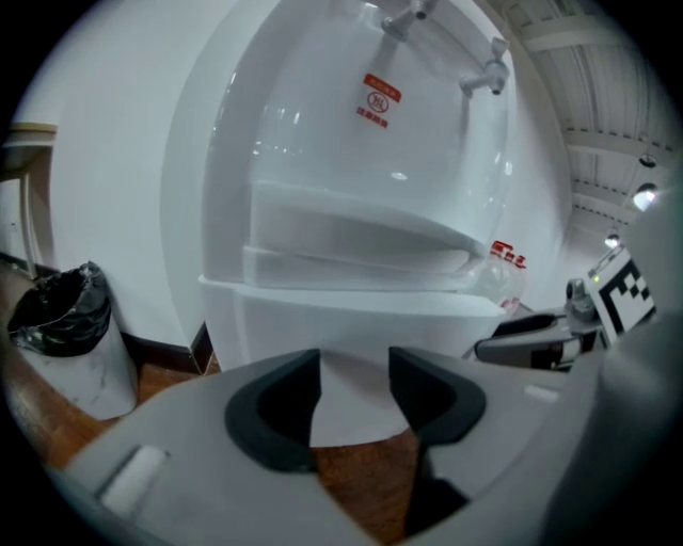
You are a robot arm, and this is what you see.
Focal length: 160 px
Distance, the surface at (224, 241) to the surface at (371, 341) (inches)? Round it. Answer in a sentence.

distance from the surface at (224, 241) to the surface at (371, 341) is roughly 5 inches

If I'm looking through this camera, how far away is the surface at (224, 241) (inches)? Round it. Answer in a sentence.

The surface at (224, 241) is at a depth of 3 inches.

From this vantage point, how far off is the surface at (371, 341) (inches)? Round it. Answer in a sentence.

The range from the camera to the surface at (371, 341) is 4 inches.

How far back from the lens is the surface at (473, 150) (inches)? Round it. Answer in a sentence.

The surface at (473, 150) has a depth from the camera of 5 inches.

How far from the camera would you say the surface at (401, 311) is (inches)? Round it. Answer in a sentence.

From the lens, the surface at (401, 311) is about 4 inches away.

